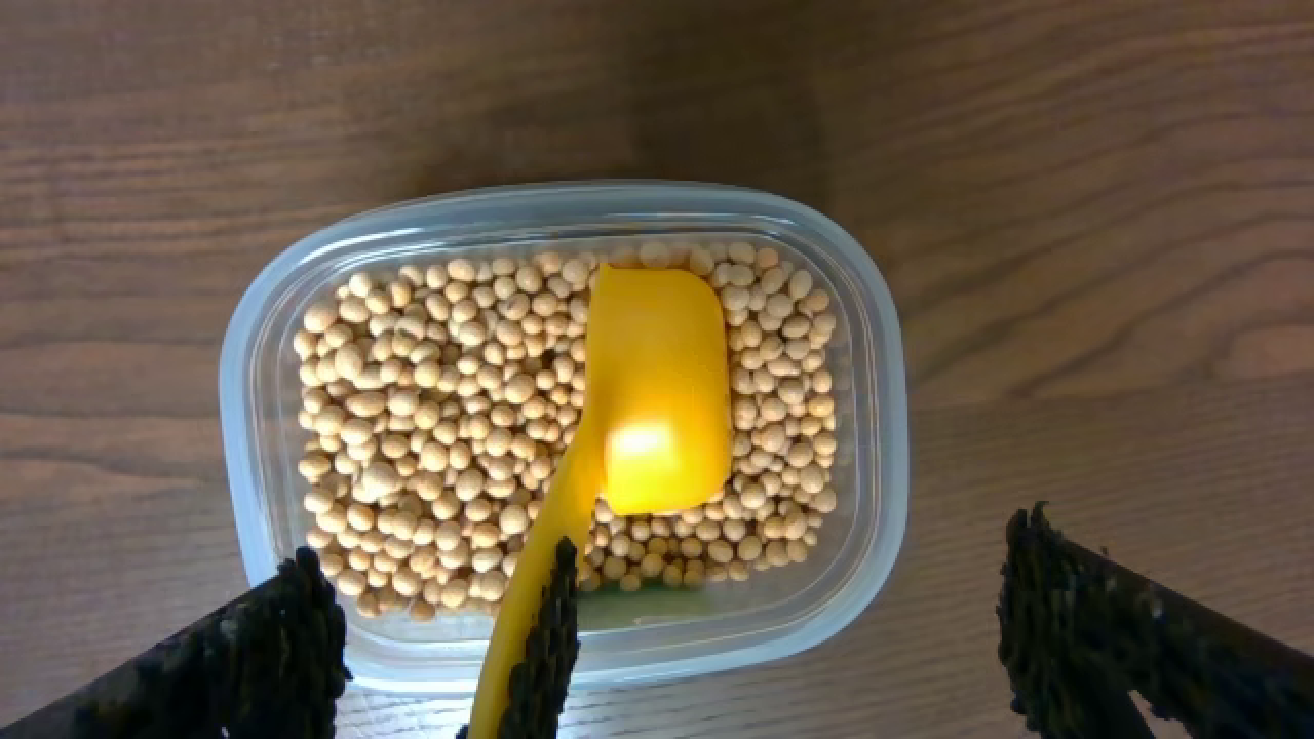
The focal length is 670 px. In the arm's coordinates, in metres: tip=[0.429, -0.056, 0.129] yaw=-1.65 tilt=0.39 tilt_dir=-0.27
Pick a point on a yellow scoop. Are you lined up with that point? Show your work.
Yellow scoop: at (645, 458)
Spot straight below the gripper: (632, 501)
Gap right in the picture: about 0.003 m
Gap up in the picture: about 0.010 m
Picture right, in the arm's axes = (cos(yaw), sin(yaw)) = (cos(-1.65), sin(-1.65)) = (-0.079, -0.997)
Picture up, in the arm's axes = (-sin(yaw), cos(yaw)) = (0.997, -0.079)
Move = gap right * picture right + gap up * picture up = 0.003 * (-0.079, -0.997) + 0.010 * (0.997, -0.079) = (0.010, -0.004) m
Target = tip + move = (0.429, -0.056) + (0.010, -0.004) = (0.439, -0.060) m
Distance to move = sqrt(0.010^2 + (-0.004)^2) = 0.011 m
Lined up (within 0.02 m)? 0.011 < 0.02, so yes
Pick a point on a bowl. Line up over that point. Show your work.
Bowl: at (660, 635)
Spot straight below the gripper: (632, 501)
Gap right in the picture: about 0.008 m
Gap up in the picture: about -0.037 m
Picture right, in the arm's axes = (cos(yaw), sin(yaw)) = (cos(-1.65), sin(-1.65)) = (-0.079, -0.997)
Picture up, in the arm's axes = (-sin(yaw), cos(yaw)) = (0.997, -0.079)
Move = gap right * picture right + gap up * picture up = 0.008 * (-0.079, -0.997) + (-0.037) * (0.997, -0.079) = (-0.038, -0.005) m
Target = tip + move = (0.429, -0.056) + (-0.038, -0.005) = (0.391, -0.061) m
Distance to move = sqrt((-0.038)^2 + (-0.005)^2) = 0.038 m
Lined up already (within 0.02 m)? 0.038 >= 0.02, so no
